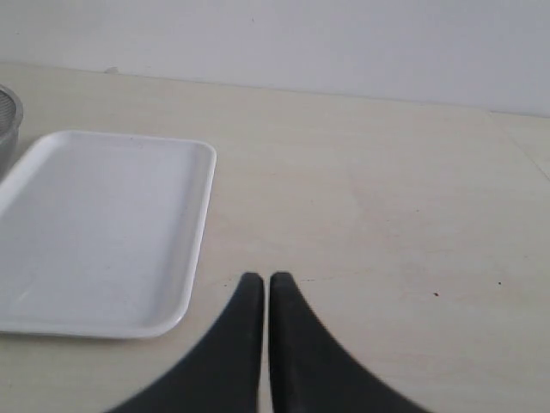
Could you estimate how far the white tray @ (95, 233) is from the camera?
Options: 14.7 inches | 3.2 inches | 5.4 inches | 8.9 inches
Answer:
14.7 inches
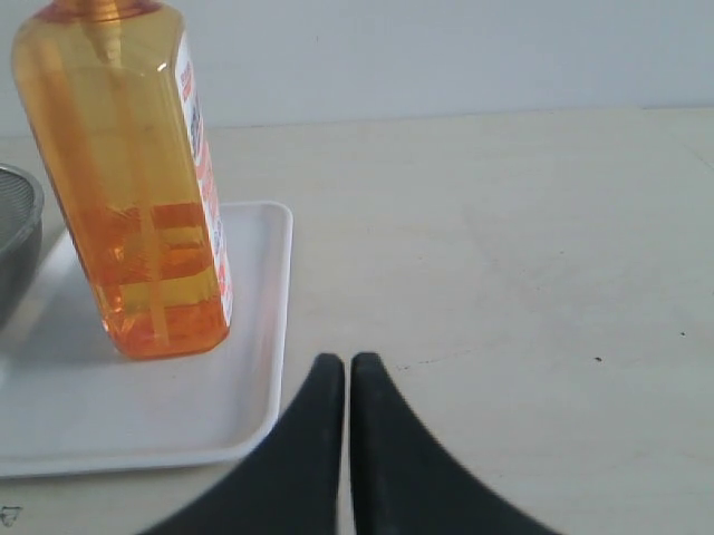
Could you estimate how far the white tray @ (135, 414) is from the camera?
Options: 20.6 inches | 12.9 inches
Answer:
12.9 inches
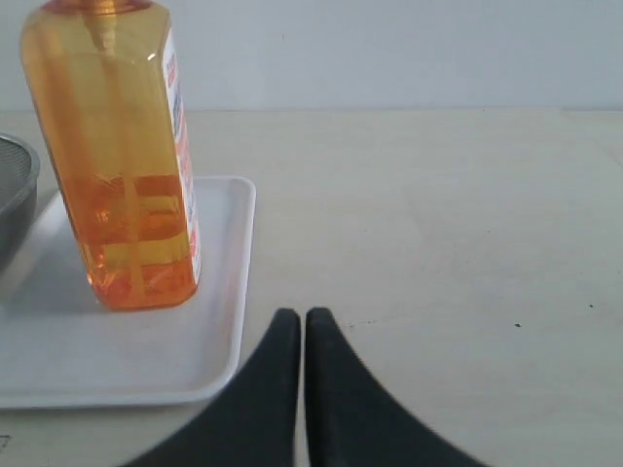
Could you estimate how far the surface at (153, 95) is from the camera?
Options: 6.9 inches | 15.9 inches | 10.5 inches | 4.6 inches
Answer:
10.5 inches
